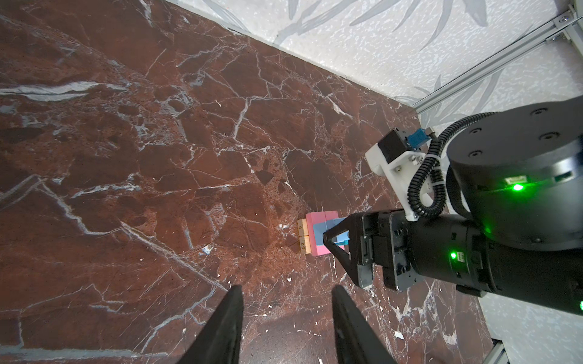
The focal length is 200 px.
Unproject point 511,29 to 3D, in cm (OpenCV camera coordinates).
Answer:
(57.2, -36.9, 52.9)

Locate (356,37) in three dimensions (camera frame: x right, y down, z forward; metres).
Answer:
(0.155, -0.317, 0.482)

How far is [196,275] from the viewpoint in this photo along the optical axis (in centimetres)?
23.8

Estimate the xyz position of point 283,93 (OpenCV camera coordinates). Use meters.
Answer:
(-0.014, -0.161, 0.400)

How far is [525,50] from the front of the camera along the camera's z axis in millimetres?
555

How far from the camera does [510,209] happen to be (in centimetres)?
11.0

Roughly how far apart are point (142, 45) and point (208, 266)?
293mm

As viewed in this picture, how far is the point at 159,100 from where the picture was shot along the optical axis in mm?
271

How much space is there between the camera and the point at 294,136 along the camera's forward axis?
384 millimetres

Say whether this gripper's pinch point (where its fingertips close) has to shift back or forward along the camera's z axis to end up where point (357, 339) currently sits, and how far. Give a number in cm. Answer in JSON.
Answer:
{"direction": "back", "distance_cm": 3.0}

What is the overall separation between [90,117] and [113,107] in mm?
26

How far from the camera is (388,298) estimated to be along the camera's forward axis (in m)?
0.395

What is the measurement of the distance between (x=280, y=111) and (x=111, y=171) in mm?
264

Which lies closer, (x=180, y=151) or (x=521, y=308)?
(x=180, y=151)

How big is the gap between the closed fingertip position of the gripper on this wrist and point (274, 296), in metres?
0.209

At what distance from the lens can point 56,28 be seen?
23.3 cm

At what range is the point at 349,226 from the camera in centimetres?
21.4

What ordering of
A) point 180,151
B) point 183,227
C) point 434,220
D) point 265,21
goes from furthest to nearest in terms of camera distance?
point 265,21 → point 180,151 → point 183,227 → point 434,220

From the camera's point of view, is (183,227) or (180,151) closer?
(183,227)

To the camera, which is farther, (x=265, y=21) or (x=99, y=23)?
(x=265, y=21)

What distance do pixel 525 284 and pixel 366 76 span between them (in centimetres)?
59.7

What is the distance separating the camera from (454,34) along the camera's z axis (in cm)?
52.1

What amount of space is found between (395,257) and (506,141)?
0.113 meters

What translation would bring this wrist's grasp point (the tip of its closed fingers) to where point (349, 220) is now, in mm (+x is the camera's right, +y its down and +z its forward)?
(62, -12, 120)

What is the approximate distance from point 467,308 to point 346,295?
0.696 meters

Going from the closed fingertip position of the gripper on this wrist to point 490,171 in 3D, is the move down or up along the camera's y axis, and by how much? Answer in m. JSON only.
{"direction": "up", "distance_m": 0.056}

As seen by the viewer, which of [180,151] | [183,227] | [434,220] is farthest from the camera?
[180,151]
